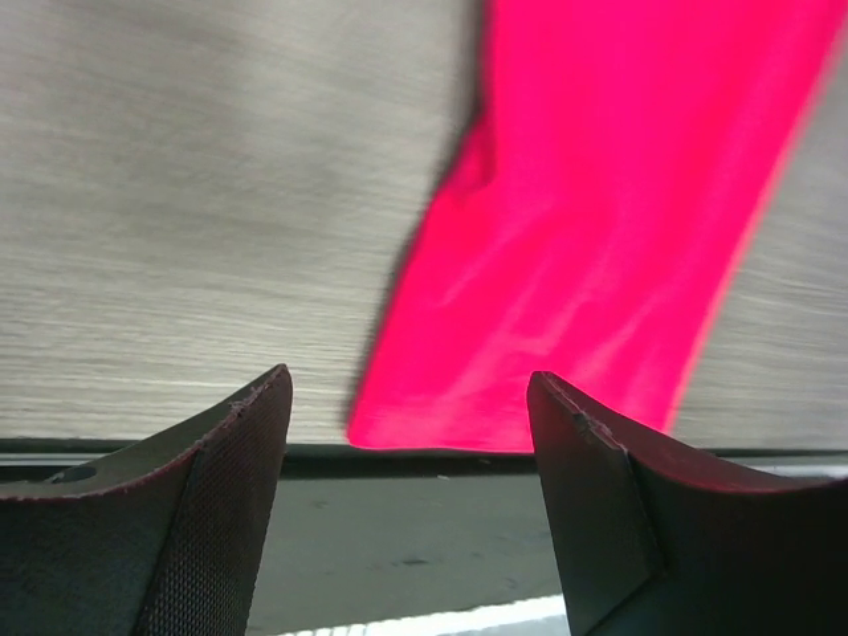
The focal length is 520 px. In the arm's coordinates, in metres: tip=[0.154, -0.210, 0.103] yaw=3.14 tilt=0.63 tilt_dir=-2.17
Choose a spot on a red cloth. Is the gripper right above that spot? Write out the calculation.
Red cloth: pixel (590, 221)
Spot straight below the gripper: (335, 291)
Offset right in the image ≈ 0.128 m
Offset up in the image ≈ 0.023 m
Image right, in the arm's axes = (cos(yaw), sin(yaw)) = (cos(3.14), sin(3.14)) = (-1.000, 0.002)
Image up, in the arm's axes = (-sin(yaw), cos(yaw)) = (-0.002, -1.000)
Move = offset right × image right + offset up × image up = 0.128 × (-1.000, 0.002) + 0.023 × (-0.002, -1.000) = (-0.128, -0.023) m
New position = tip + move = (0.154, -0.210) + (-0.128, -0.023) = (0.026, -0.233) m
Distance to move = √((-0.128)² + (-0.023)²) = 0.130 m
Lined up (within 0.02 m)? 0.130 ≥ 0.02, so no
